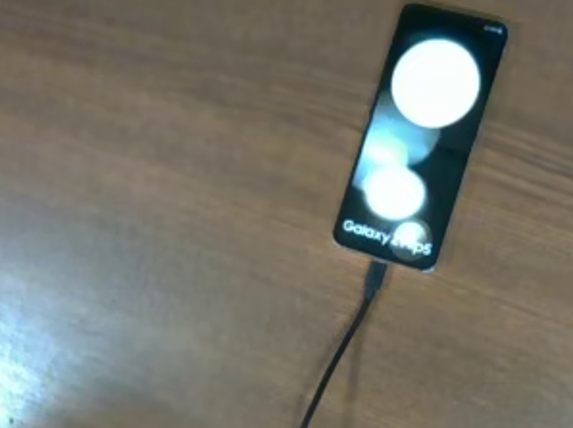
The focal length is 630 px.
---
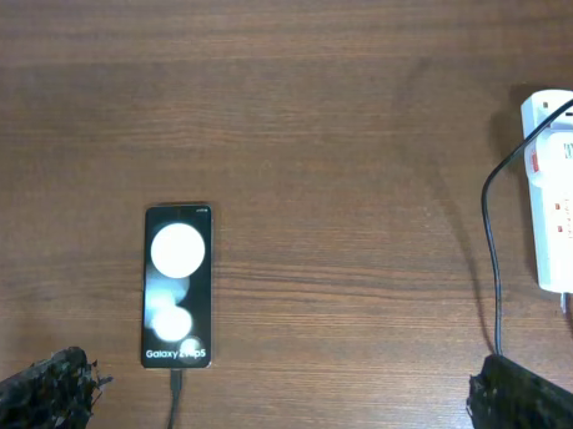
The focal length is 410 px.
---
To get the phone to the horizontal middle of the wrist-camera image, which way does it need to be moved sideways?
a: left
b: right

b

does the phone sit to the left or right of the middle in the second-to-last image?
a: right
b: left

a

